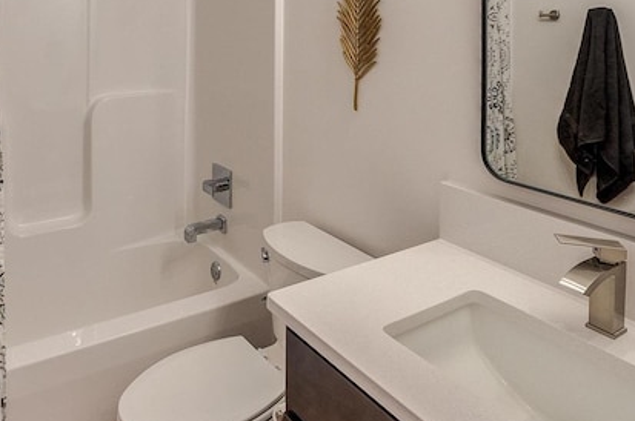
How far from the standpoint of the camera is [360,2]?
149cm

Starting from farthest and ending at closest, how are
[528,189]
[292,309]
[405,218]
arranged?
[405,218], [528,189], [292,309]

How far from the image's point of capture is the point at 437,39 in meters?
1.32

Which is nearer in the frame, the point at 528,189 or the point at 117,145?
the point at 528,189

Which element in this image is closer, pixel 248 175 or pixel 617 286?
pixel 617 286

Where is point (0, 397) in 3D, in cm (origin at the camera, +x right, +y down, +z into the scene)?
(-86, 51, 141)

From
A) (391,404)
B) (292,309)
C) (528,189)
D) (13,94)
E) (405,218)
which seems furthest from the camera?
(13,94)

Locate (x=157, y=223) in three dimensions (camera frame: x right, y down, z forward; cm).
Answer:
(-74, 6, 246)

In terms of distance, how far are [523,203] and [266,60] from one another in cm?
107

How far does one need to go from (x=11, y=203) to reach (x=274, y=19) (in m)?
1.26

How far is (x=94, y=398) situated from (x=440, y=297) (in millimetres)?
1170

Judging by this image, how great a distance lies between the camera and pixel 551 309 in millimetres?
1019

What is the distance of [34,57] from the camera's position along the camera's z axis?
2.05 meters

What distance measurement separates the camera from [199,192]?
8.27 ft

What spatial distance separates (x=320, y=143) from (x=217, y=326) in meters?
0.70

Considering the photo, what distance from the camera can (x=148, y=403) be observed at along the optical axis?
140 cm

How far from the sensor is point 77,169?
87.3 inches

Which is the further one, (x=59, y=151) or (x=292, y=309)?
(x=59, y=151)

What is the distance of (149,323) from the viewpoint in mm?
1686

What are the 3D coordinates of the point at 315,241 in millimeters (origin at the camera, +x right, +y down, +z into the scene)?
(-8, 93, 1622)

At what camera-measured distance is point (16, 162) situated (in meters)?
2.06

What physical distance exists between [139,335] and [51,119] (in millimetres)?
1047

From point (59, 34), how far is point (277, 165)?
1.06 m
